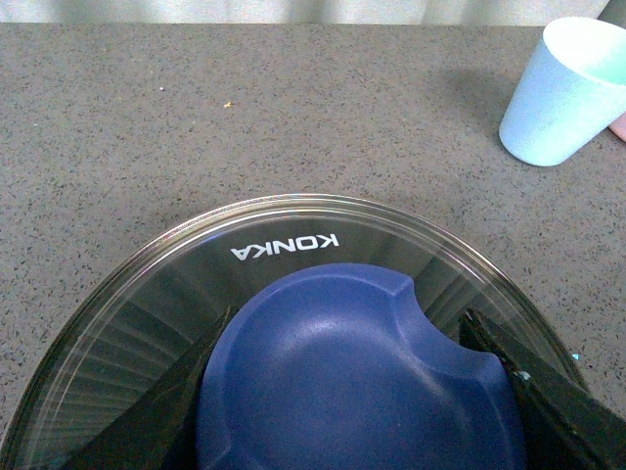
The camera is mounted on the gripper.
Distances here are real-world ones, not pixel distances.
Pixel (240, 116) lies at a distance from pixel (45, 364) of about 9.2 in.
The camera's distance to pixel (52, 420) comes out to 4.3 in.
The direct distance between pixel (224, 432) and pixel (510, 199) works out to 10.9 in.
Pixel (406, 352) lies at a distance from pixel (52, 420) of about 3.9 in.
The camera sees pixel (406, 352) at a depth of 3.2 in.
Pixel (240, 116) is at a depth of 12.0 in.
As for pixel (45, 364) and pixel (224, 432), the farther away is pixel (45, 364).
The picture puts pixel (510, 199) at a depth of 11.2 in.
